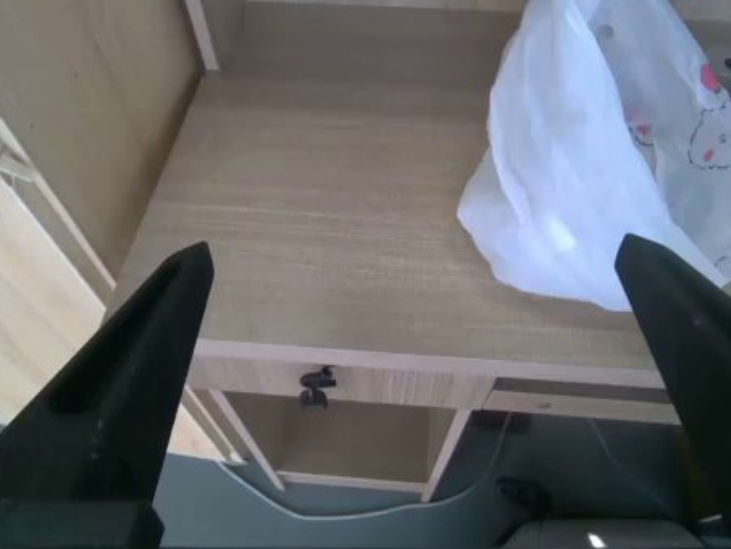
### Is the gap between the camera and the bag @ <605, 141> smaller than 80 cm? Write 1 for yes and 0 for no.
1

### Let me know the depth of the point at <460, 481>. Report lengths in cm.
99.2

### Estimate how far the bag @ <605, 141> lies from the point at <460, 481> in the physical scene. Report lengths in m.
0.804

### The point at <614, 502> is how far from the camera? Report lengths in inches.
38.3

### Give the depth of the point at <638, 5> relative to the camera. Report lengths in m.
0.484

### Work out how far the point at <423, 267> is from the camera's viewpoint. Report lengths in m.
0.425

